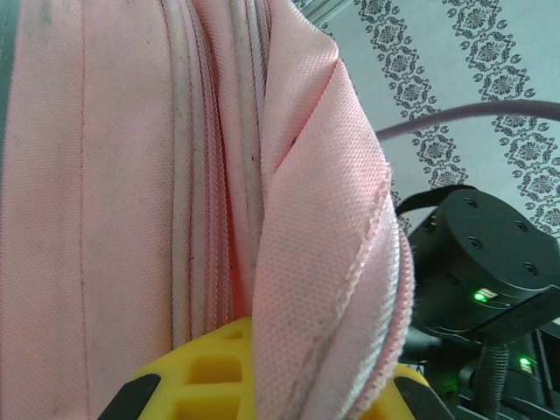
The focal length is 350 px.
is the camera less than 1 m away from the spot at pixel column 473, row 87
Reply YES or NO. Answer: YES.
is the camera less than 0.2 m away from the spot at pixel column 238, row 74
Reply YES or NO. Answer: YES.
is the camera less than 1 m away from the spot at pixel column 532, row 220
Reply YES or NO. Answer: YES.
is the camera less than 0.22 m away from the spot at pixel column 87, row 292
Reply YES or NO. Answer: YES.
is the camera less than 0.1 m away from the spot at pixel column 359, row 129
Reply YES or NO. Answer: YES.
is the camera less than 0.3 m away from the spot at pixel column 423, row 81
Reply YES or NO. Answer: NO.
